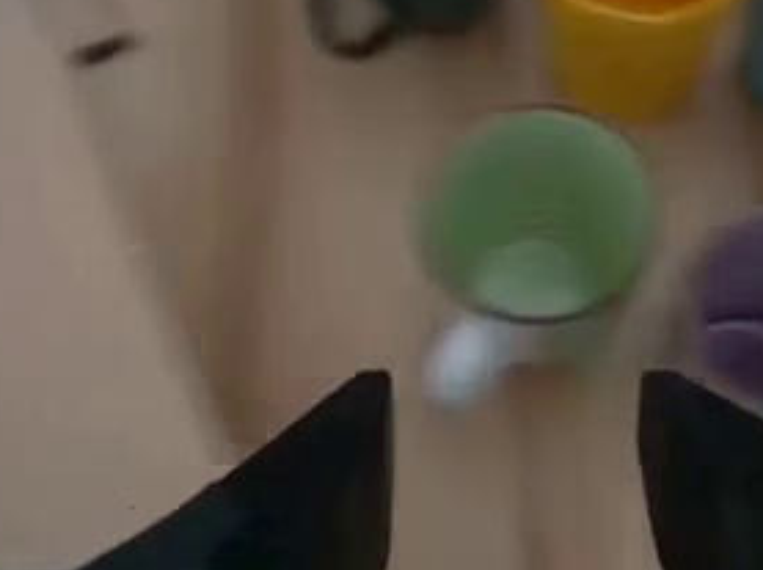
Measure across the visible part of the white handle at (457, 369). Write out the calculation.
Physical span ~ 3.9 cm
Edge pixels: (430, 397), (504, 323)
Apparent span = sqrt((504 - 430)**2 + (397 - 323)**2) = 105 px
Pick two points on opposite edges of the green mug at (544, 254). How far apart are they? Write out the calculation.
Physical span ~ 7.9 cm
Edge pixels: (423, 260), (646, 250)
Apparent span = sqrt((646 - 423)**2 + (260 - 250)**2) = 223 px
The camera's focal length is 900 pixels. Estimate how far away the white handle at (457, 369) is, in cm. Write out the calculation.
Distance from the camera = focal length * physical span / apparent span = 900 * 3.9 / 105 = 33.4 cm
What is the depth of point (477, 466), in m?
0.388
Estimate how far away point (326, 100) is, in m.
0.462
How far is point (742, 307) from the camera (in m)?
0.380
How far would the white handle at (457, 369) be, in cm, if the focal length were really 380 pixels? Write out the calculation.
Distance from the camera = focal length * physical span / apparent span = 380 * 3.9 / 105 = 14.1 cm
